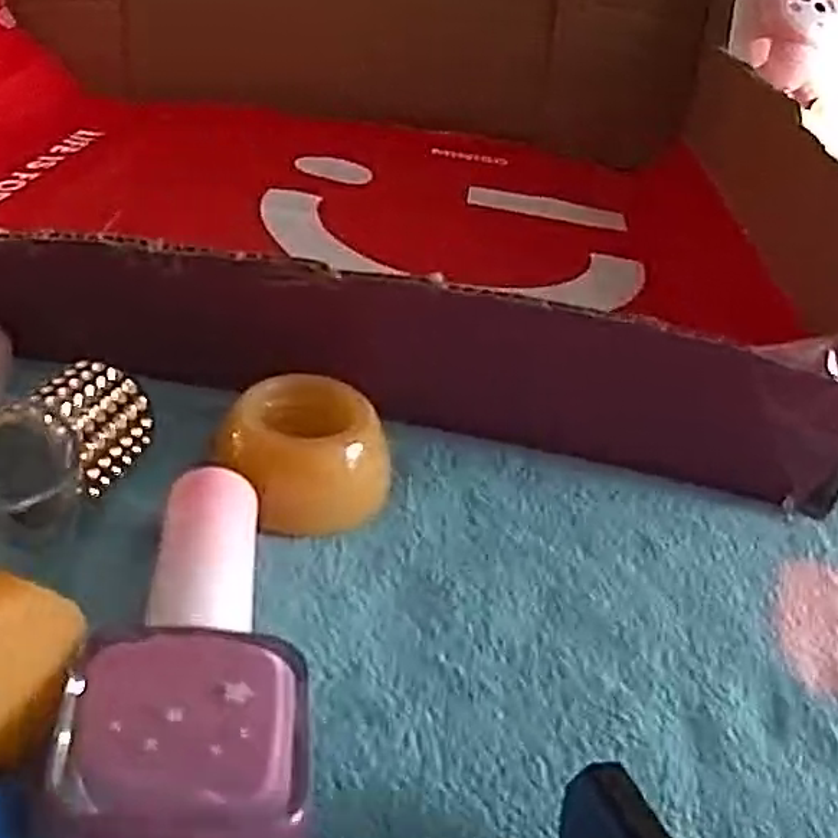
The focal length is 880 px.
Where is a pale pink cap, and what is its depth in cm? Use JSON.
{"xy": [202, 582], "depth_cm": 14.1}
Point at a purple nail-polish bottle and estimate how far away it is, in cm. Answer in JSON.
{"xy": [179, 765], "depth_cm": 11.0}
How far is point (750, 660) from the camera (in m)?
0.15
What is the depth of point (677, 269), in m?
0.28
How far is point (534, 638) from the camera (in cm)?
15.6
